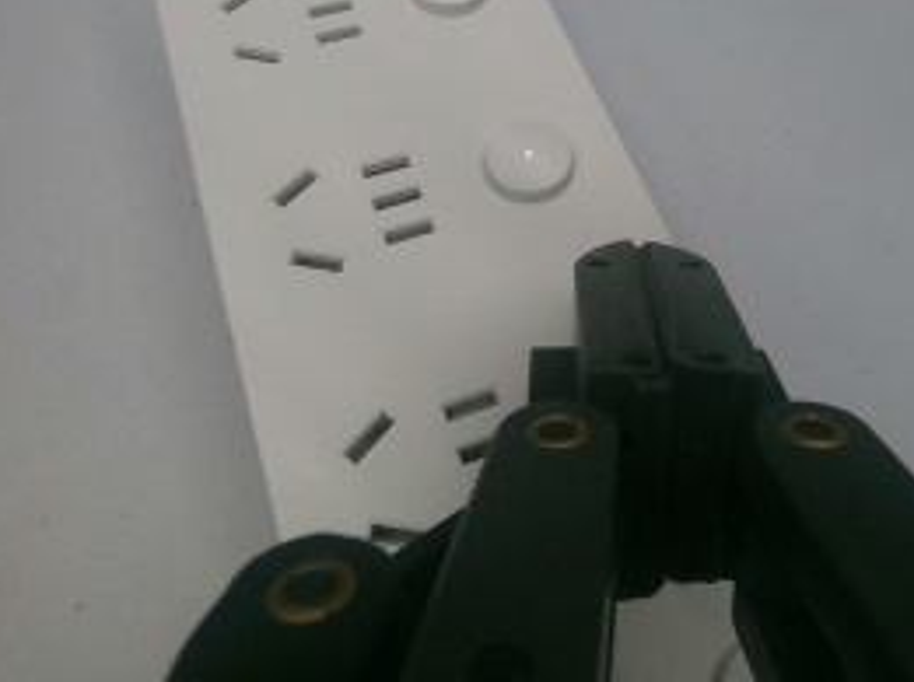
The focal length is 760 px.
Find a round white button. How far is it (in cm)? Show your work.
Pixel: (530, 152)
Edge pixels: (485, 162), (572, 162)
Apparent span = 572 - 485 = 87 px
True span ≈ 1.4 cm
Depth = focal length · true span / apparent span = 760 · 1.4 / 87 = 12.2 cm
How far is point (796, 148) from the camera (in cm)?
17.0
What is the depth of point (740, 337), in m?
0.079
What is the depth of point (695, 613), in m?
0.078
